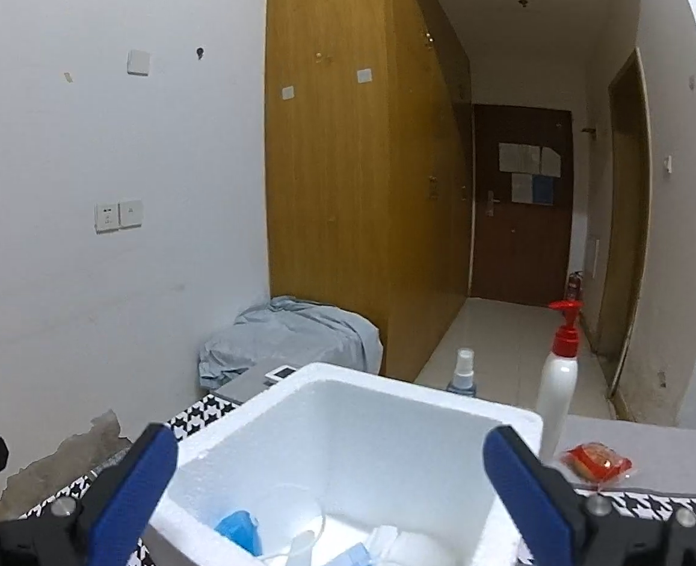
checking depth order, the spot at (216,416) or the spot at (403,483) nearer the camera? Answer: the spot at (403,483)
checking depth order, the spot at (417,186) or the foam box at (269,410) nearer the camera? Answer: the foam box at (269,410)
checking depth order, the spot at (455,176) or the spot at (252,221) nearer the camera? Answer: the spot at (252,221)
